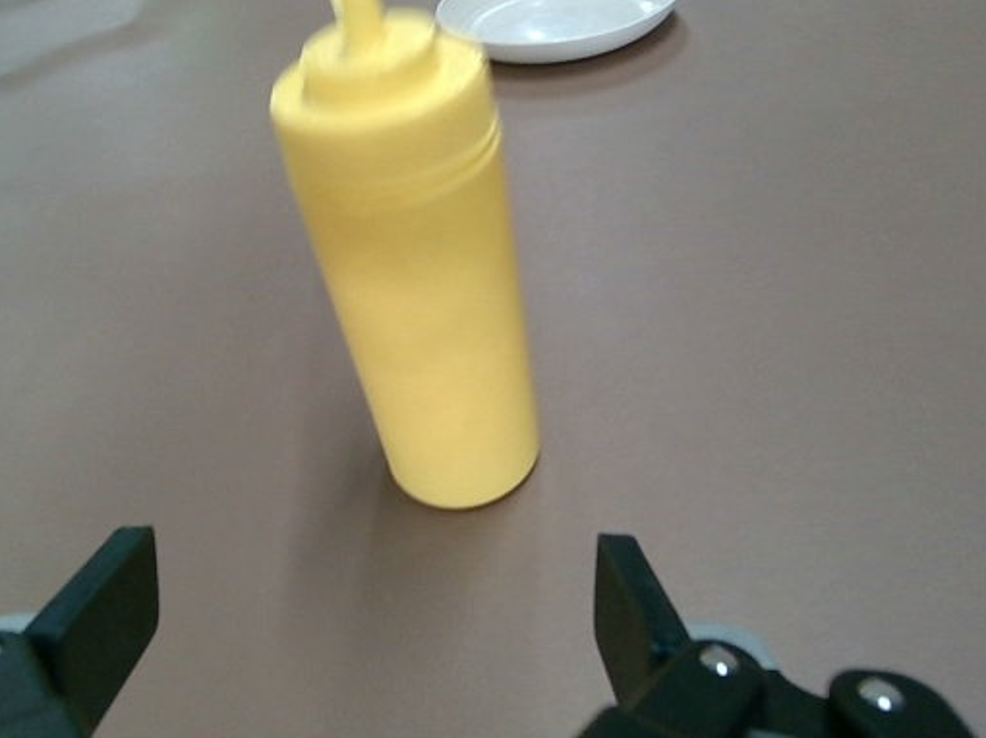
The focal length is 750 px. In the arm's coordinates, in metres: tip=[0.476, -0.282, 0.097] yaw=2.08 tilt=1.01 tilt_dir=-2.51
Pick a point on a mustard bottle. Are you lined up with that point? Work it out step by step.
Mustard bottle: at (403, 263)
Spot straight below the gripper: (457, 717)
Offset right in the image ≈ 0.009 m, ignoring height (the point only appears left of the landing spot because of the viewpoint)
Offset up in the image ≈ 0.071 m
Image right, in the arm's axes = (cos(yaw), sin(yaw)) = (cos(2.08), sin(2.08)) = (-0.487, 0.873)
Image up, in the arm's axes = (-sin(yaw), cos(yaw)) = (-0.873, -0.487)
Move = offset right · image right + offset up · image up = 0.009 · (-0.487, 0.873) + 0.071 · (-0.873, -0.487) = (-0.066, -0.027) m
Goal = tip + move = (0.476, -0.282) + (-0.066, -0.027) = (0.410, -0.309) m
Length of the move = √((-0.066)² + (-0.027)²) = 0.071 m
Lined up (within 0.02 m)? 0.071 ≥ 0.02, so no
